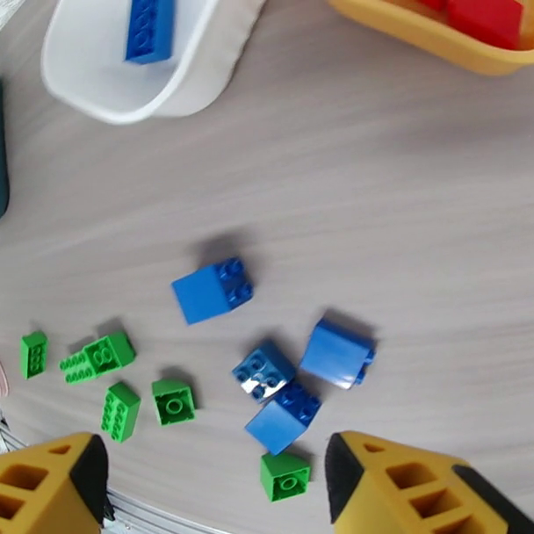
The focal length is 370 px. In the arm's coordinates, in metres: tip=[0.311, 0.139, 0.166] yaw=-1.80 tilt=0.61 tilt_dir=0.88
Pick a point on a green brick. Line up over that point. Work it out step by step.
Green brick: pixel (120, 408)
Spot straight below the gripper: (359, 304)
Gap right in the picture ≈ -0.202 m
Gap up in the picture ≈ -0.132 m
Picture right, in the arm's axes = (cos(yaw), sin(yaw)) = (cos(-1.80), sin(-1.80)) = (-0.227, -0.974)
Picture up, in the arm's axes = (-sin(yaw), cos(yaw)) = (0.974, -0.227)
Move = gap right · picture right + gap up · picture up = -0.202 · (-0.227, -0.974) + (-0.132) · (0.974, -0.227) = (-0.083, 0.227) m
Target = tip + move = (0.311, 0.139) + (-0.083, 0.227) = (0.228, 0.366) m
Length of the move = √((-0.083)² + 0.227²) = 0.242 m
Lined up to begin with (within 0.02 m)? 0.242 ≥ 0.02, so no
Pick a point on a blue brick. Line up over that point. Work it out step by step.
Blue brick: pixel (264, 371)
Spot straight below the gripper: (359, 304)
Gap right in the picture ≈ -0.055 m
Gap up in the picture ≈ -0.050 m
Picture right, in the arm's axes = (cos(yaw), sin(yaw)) = (cos(-1.80), sin(-1.80)) = (-0.227, -0.974)
Picture up, in the arm's axes = (-sin(yaw), cos(yaw)) = (0.974, -0.227)
Move = gap right · picture right + gap up · picture up = -0.055 · (-0.227, -0.974) + (-0.050) · (0.974, -0.227) = (-0.036, 0.065) m
Target = tip + move = (0.311, 0.139) + (-0.036, 0.065) = (0.275, 0.204) m
Length of the move = √((-0.036)² + 0.065²) = 0.074 m
Lined up to begin with (within 0.02 m)? 0.074 ≥ 0.02, so no
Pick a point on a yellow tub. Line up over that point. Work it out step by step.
Yellow tub: pixel (408, 21)
Spot straight below the gripper: (359, 304)
Gap right in the picture ≈ 0.038 m
Gap up in the picture ≈ 0.146 m
Picture right, in the arm's axes = (cos(yaw), sin(yaw)) = (cos(-1.80), sin(-1.80)) = (-0.227, -0.974)
Picture up, in the arm's axes = (-sin(yaw), cos(yaw)) = (0.974, -0.227)
Move = gap right · picture right + gap up · picture up = 0.038 · (-0.227, -0.974) + 0.146 · (0.974, -0.227) = (0.134, -0.070) m
Target = tip + move = (0.311, 0.139) + (0.134, -0.070) = (0.445, 0.069) m
Length of the move = √(0.134² + (-0.070)²) = 0.151 m
Lined up to begin with (within 0.02 m)? 0.151 ≥ 0.02, so no
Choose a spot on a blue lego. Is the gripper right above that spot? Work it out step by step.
Blue lego: pixel (219, 288)
Spot straight below the gripper: (359, 304)
Gap right in the picture ≈ -0.082 m
Gap up in the picture ≈ 0.008 m
Picture right, in the arm's axes = (cos(yaw), sin(yaw)) = (cos(-1.80), sin(-1.80)) = (-0.227, -0.974)
Picture up, in the arm's axes = (-sin(yaw), cos(yaw)) = (0.974, -0.227)
Move = gap right · picture right + gap up · picture up = -0.082 · (-0.227, -0.974) + 0.008 · (0.974, -0.227) = (0.026, 0.078) m
Target = tip + move = (0.311, 0.139) + (0.026, 0.078) = (0.337, 0.217) m
Length of the move = √(0.026² + 0.078²) = 0.082 m
Lined up (within 0.02 m)? 0.082 ≥ 0.02, so no
